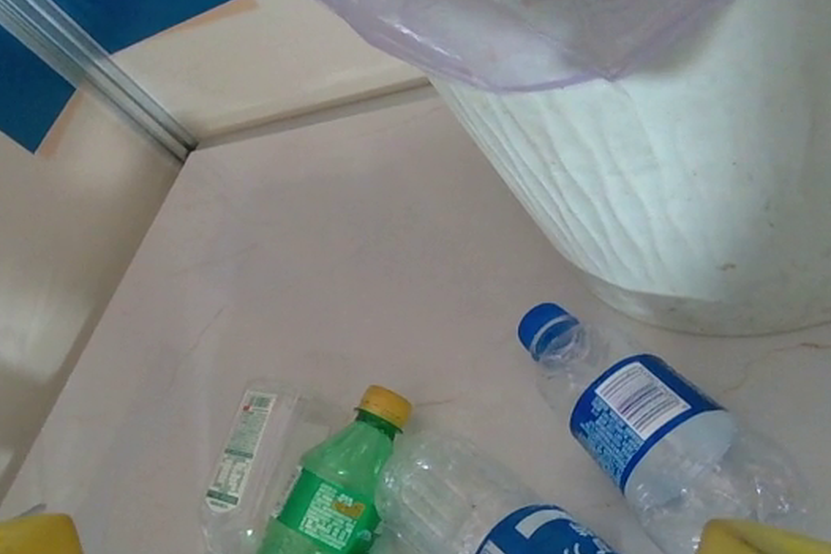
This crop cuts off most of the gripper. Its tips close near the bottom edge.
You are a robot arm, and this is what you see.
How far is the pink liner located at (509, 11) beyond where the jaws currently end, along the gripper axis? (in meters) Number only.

0.12

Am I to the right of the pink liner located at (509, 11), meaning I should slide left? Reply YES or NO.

NO

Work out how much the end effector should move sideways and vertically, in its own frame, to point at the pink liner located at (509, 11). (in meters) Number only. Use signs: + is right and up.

[0.03, 0.07]

